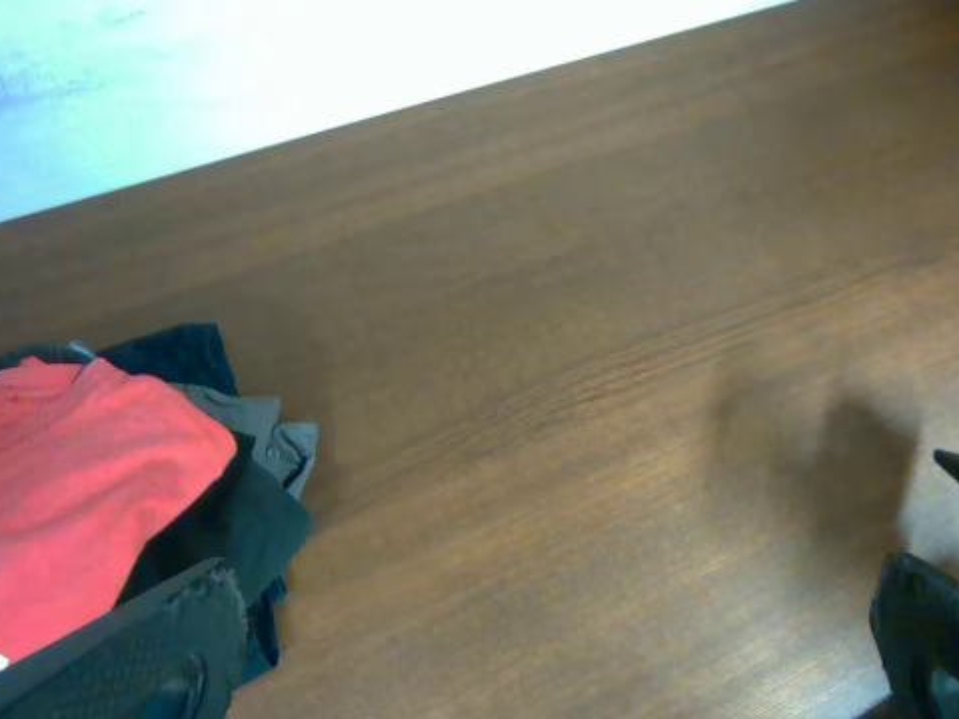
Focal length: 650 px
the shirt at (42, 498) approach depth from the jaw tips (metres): 0.231
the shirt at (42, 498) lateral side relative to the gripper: left
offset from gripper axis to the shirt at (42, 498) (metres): left: 0.306; down: 0.167
